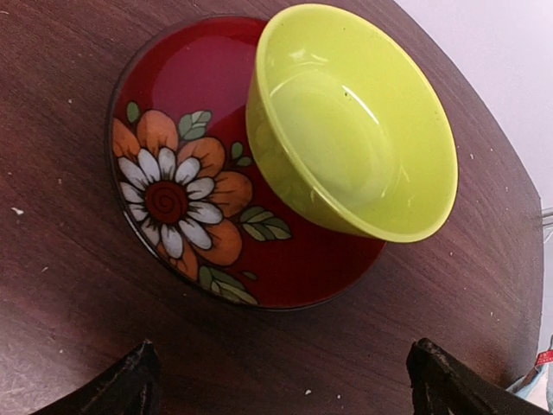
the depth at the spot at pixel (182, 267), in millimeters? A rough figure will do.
101 mm
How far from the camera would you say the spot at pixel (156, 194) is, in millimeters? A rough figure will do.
108 mm
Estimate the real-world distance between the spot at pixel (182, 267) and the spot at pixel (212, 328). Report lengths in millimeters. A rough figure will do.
35 mm
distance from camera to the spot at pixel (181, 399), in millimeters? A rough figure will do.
102 mm
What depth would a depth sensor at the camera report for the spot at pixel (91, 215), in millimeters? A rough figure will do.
104 mm
